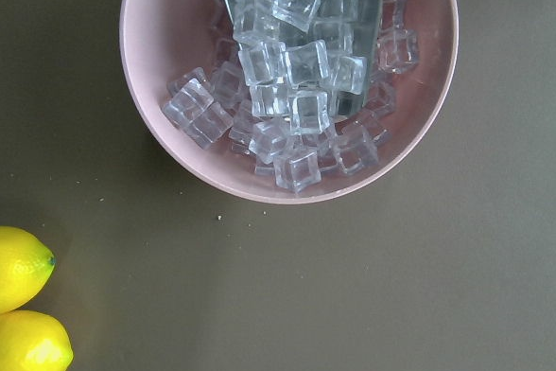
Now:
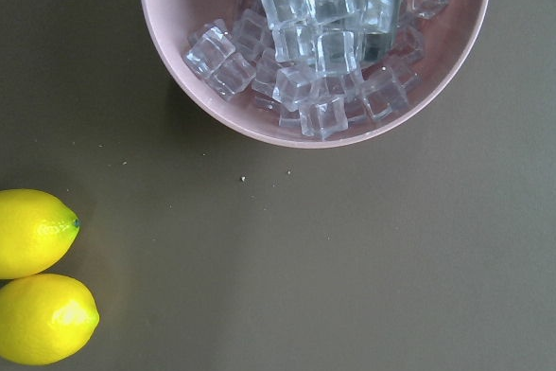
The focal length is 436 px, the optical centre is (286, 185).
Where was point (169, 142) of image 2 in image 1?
[147, 180]
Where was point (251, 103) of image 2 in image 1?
[229, 149]
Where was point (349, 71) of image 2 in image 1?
[322, 129]
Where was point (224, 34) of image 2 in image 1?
[203, 83]
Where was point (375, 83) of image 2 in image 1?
[348, 140]
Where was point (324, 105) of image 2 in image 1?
[298, 161]
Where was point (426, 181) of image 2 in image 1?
[397, 223]
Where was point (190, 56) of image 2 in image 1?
[168, 107]
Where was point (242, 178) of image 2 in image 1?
[219, 217]
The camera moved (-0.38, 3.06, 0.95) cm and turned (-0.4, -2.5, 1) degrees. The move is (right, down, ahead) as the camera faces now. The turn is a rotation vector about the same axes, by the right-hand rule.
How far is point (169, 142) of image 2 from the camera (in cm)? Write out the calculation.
Same point in image 1: (147, 180)
Lens distortion: small
Without the rotation = (147, 180) rotated by (0.4, 2.5, -1) degrees = (168, 179)
Disparity in y = 179 − 142 = 37 px
Pixels from centre = 179 − 185 = -6 px
Depth = (focal length × move down − pixels from centre × move ahead) / disparity = (436 × 3.06 − (-6) × 0.95) / 37 = (1334.16 − (-5.7)) / 37 = 1339.86 / 37 = 36.2 cm
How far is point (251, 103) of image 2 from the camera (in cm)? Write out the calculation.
Same point in image 1: (229, 149)
Lens distortion: small
Without the rotation = (229, 149) rotated by (0.4, 2.5, -1) degrees = (248, 147)
Disparity in y = 147 − 103 = 44 px
Pixels from centre = 147 − 185 = -38 px
Depth = (focal length × move down − pixels from centre × move ahead) / disparity = (436 × 3.06 − (-38) × 0.95) / 44 = (1334.16 − (-36.1)) / 44 = 1370.26 / 44 = 31.1 cm
